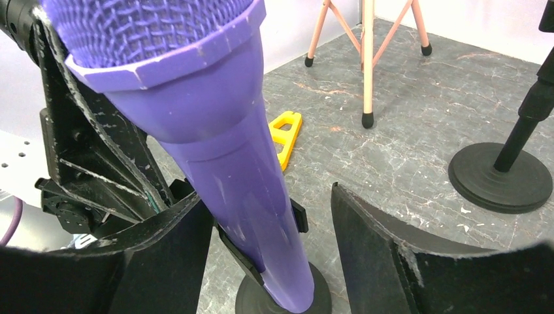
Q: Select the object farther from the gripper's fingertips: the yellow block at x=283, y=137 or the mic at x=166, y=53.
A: The yellow block.
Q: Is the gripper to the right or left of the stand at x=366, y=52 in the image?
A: Left.
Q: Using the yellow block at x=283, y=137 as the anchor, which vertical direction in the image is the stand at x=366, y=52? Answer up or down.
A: Up.
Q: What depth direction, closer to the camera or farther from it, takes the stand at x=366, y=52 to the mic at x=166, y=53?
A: Closer.
